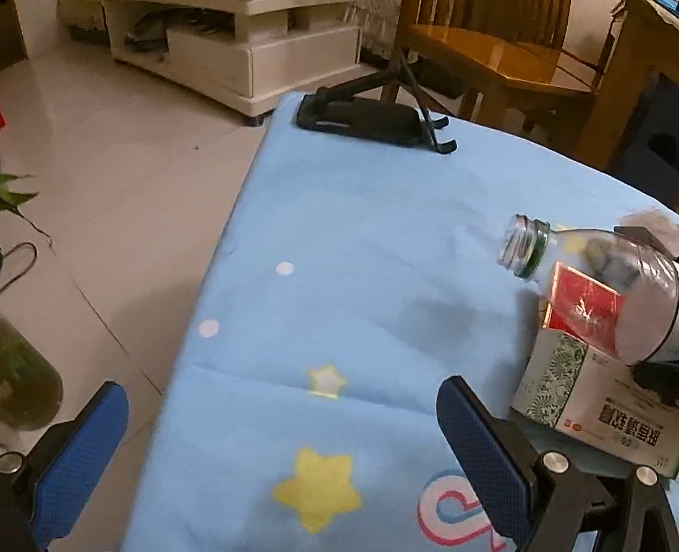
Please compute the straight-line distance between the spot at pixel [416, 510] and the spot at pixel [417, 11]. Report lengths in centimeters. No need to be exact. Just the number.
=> 112
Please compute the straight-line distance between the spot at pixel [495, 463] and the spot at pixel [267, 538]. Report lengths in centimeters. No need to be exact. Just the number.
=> 11
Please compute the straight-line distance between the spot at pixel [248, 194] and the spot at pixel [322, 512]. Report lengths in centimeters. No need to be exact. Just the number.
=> 21
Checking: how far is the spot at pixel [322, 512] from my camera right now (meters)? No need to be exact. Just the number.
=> 0.14
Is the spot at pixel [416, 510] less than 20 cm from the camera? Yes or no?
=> yes
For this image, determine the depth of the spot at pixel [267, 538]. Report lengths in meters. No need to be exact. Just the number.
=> 0.13
